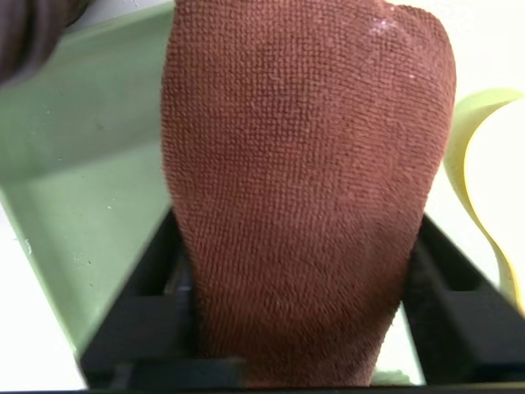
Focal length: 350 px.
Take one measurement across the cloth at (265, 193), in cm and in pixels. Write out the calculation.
Real size ≈ 6.5 cm
Endpoints: (171, 193), (427, 193)
Size in pixels = 427 − 171 = 256 px
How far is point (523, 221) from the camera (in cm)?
13.9
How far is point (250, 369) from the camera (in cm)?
9.3
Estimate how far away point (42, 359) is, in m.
0.158
